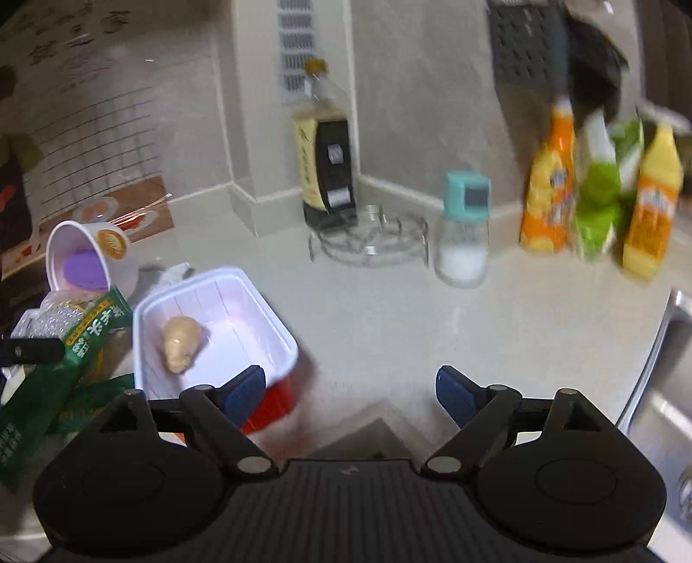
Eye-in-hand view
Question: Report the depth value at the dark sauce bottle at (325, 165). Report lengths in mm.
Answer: Roughly 431 mm from the viewpoint.

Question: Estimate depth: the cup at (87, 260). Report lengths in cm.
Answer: About 31.7 cm.

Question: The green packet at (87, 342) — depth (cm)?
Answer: It's 21.5 cm away.

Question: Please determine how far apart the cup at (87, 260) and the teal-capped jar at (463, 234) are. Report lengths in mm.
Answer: The distance is about 467 mm.

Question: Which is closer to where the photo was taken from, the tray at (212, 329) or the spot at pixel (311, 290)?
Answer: The tray at (212, 329), by the look of it.

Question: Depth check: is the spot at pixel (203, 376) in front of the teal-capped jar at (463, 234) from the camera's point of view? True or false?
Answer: True.

